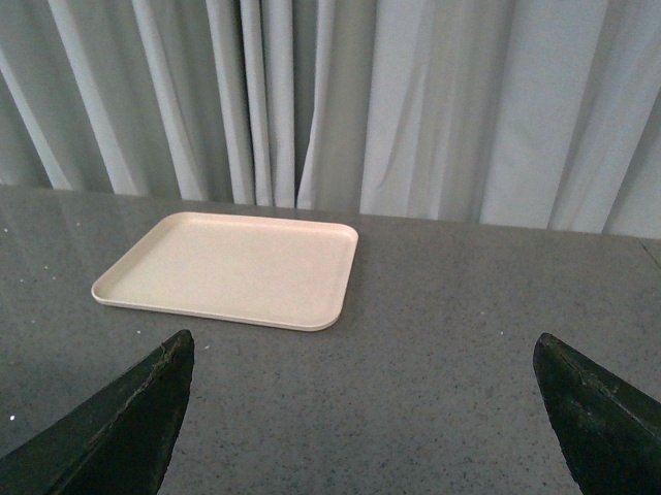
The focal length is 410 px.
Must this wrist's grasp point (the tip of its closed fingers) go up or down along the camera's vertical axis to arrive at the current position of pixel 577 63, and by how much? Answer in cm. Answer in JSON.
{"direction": "up", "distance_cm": 24.8}

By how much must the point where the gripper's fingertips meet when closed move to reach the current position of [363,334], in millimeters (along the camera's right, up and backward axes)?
(27, -67, -345)

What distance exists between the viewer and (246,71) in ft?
1.91

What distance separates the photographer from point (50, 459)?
60mm

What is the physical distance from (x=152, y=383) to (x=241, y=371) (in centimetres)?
34.2

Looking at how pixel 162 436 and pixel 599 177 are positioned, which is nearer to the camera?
pixel 162 436

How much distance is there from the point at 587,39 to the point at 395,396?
0.46 meters

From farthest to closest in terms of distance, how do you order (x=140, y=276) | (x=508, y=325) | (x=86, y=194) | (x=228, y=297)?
(x=86, y=194) → (x=140, y=276) → (x=228, y=297) → (x=508, y=325)

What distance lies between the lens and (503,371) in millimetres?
401

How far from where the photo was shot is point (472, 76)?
21.39 inches

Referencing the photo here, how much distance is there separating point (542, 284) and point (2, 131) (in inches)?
36.72

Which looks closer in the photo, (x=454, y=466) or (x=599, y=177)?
(x=454, y=466)

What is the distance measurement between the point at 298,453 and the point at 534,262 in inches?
16.31

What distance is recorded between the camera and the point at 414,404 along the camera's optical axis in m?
0.37

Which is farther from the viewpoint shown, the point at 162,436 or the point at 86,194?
the point at 86,194

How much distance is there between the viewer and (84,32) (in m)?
0.59

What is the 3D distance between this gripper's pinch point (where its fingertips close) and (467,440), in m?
0.29

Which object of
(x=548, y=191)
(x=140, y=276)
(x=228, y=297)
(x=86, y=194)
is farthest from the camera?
(x=86, y=194)

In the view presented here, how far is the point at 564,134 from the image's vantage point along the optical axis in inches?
21.10

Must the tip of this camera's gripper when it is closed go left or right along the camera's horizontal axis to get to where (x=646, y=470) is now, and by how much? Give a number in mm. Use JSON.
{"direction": "right", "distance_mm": 45}

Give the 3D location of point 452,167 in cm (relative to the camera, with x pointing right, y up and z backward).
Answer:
(18.3, 12.7, -61.5)

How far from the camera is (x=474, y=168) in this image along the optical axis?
62.4 cm

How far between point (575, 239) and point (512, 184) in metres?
0.14

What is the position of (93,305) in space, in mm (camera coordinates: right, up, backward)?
(-284, -64, -488)

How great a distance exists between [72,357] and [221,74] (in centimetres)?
41.2

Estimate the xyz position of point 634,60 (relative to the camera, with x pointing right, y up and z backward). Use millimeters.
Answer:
(351, 222, -471)

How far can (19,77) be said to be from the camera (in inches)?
25.67
